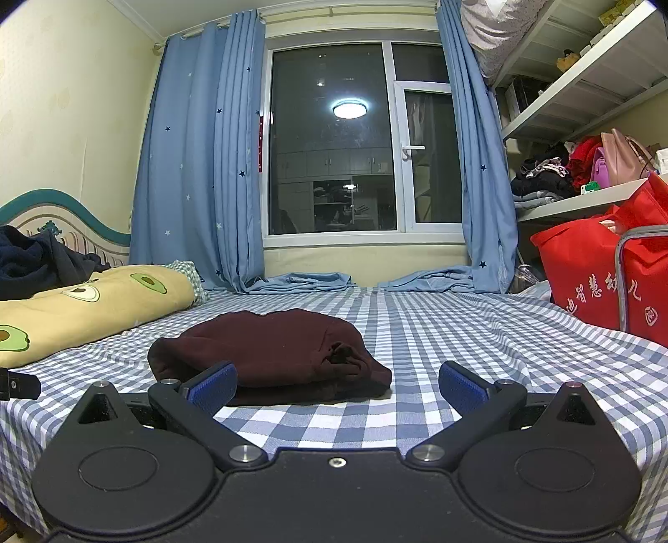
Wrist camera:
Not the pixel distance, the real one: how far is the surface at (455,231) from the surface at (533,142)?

That's roughly 76 centimeters.

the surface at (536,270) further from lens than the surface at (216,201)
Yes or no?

No.

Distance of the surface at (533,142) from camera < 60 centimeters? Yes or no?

No.

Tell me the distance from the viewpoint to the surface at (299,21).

154 centimeters or so.

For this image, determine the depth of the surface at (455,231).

166 centimeters.

